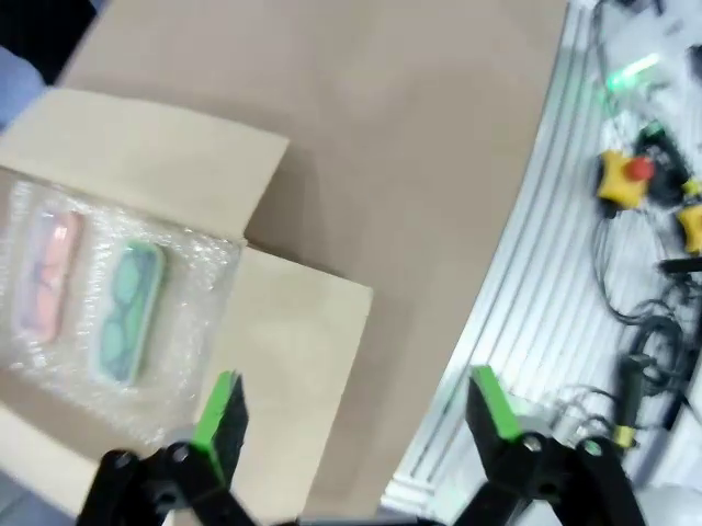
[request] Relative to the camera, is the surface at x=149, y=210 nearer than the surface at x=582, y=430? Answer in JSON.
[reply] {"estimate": true}
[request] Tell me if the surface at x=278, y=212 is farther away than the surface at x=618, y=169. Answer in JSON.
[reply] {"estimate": false}
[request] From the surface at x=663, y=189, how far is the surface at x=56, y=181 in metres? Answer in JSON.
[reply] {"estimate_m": 0.942}
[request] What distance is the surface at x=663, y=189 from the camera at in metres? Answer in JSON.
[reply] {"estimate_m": 0.585}
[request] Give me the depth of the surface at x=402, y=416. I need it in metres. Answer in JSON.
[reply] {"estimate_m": 0.417}
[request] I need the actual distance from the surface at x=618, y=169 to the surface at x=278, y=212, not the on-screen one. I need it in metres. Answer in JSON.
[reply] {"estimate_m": 0.538}
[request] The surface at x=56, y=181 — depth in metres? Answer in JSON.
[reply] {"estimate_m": 0.324}
